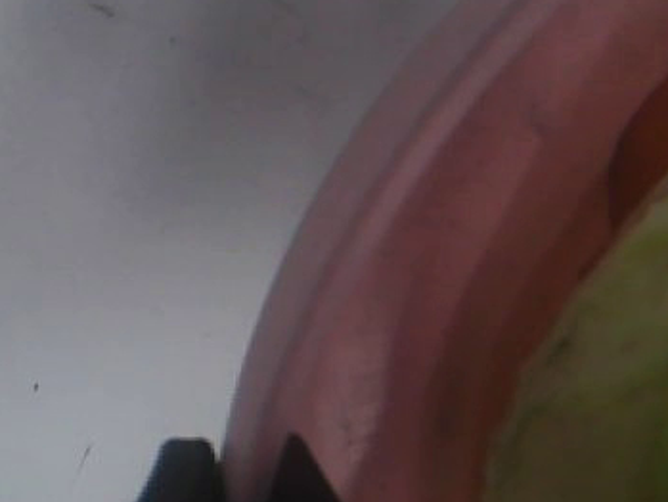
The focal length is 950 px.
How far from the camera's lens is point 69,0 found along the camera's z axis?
0.22 metres

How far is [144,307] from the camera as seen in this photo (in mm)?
246

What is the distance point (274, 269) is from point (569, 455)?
0.438 ft

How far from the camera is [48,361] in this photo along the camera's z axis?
0.24 metres

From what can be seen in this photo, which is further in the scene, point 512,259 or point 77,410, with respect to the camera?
point 77,410

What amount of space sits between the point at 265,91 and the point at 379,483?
130mm

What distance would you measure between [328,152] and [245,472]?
157 mm

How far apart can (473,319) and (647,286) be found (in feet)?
0.07

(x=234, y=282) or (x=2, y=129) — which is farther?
(x=234, y=282)

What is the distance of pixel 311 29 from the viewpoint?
241 mm

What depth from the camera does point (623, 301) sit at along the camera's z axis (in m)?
0.13

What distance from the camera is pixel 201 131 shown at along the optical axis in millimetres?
238

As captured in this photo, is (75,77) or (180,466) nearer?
(180,466)

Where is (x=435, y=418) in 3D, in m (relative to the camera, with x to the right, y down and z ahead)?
(0.014, 0.023, 0.136)

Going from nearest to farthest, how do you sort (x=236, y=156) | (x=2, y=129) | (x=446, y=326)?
(x=446, y=326) < (x=2, y=129) < (x=236, y=156)

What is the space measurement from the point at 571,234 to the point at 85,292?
0.14 meters

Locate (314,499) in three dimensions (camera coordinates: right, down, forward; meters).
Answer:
(-0.002, 0.026, 0.099)

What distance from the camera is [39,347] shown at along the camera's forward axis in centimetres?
23.7

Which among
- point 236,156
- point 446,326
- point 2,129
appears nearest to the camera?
point 446,326

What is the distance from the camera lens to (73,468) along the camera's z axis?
9.90 inches

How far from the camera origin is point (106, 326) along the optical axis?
0.797 ft

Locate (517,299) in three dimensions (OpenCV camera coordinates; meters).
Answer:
(0.025, 0.007, 0.136)
